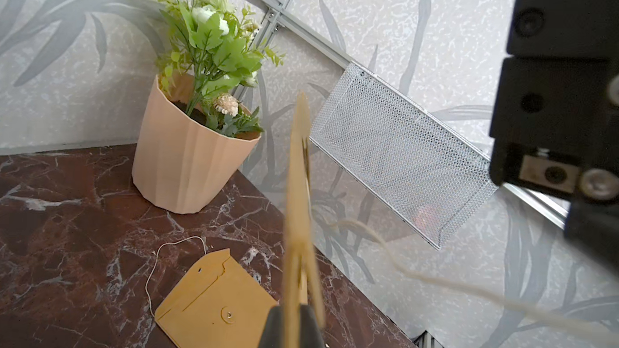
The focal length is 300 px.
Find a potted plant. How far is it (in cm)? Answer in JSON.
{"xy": [200, 133], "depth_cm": 45.1}
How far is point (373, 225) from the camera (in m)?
0.730
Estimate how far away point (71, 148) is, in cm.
53.0
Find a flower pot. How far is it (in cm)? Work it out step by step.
Location: (188, 159)
Edge pixels: (144, 116), (223, 185)
Span in pixels = √((223 - 144)² + (185 - 116)²) = 105 px
Real span ≈ 16.9 cm
Depth = focal length · real span / span in pixels = 300 · 16.9 / 105 = 48.3 cm
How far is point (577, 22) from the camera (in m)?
0.079
